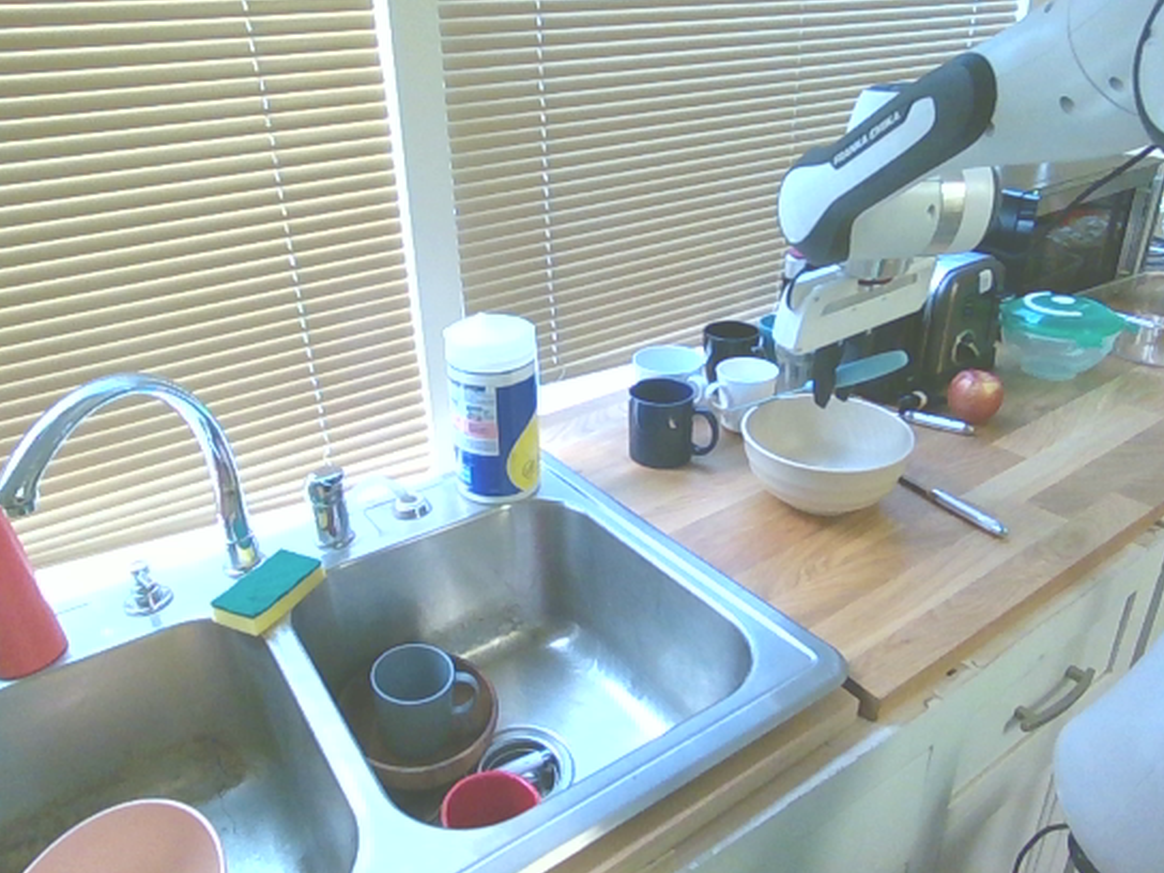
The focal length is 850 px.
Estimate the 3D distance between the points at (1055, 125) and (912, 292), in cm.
41.2
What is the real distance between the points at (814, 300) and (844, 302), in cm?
5.1
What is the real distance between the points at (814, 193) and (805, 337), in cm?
20.0
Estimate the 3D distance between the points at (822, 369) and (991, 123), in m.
0.423
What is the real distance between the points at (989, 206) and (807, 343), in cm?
21.5
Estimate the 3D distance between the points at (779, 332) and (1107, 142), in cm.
37.4
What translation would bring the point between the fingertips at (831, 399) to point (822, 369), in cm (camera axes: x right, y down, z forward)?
-2.3, -3.3, -3.6
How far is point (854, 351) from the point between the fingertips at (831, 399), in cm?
6.7
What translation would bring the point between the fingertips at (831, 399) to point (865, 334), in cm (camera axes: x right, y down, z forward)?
1.9, -7.0, -4.9
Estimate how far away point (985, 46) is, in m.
0.534
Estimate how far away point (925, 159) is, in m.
0.568
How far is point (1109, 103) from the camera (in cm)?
47.4
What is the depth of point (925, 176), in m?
0.590
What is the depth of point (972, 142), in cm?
54.1
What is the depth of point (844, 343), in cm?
89.7
